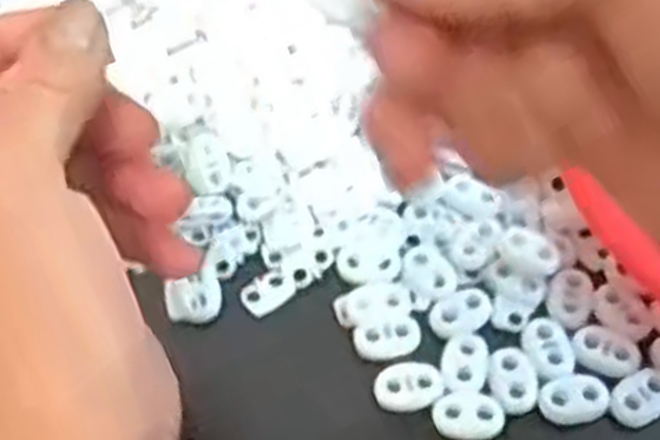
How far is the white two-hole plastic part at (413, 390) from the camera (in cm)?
33.9
